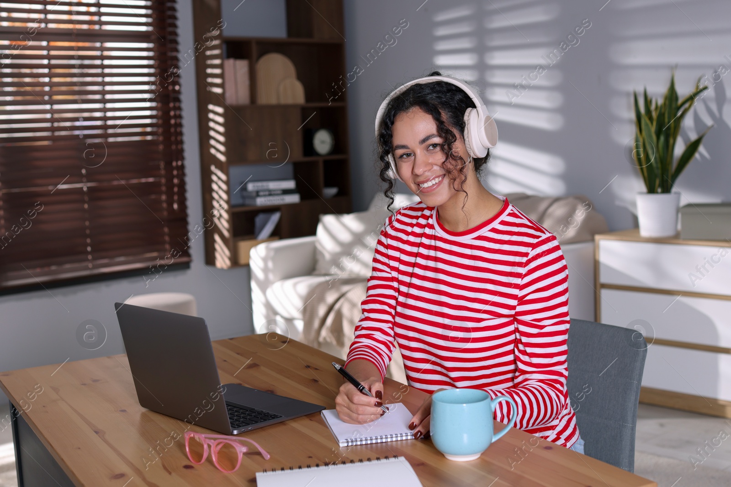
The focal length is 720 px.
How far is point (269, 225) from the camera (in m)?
4.367
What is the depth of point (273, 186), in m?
4.391
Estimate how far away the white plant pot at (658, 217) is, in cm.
296.7
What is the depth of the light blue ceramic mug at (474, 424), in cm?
95.1
